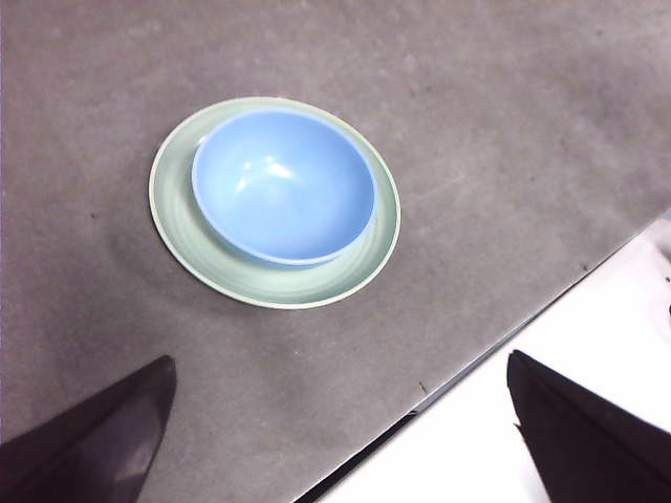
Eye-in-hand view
Input: What would you say the width of the blue bowl is? Measure in cm. Tell me briefly.
Output: Best guess: 13.6 centimetres.
Input: What's the distance to the blue bowl from the camera position? Measure in cm. Tell me briefly.
Output: Estimated at 40.8 centimetres.
Input: Any idea how wide the green plate is? Measure in cm. Tell me briefly.
Output: Looks like 19.9 centimetres.
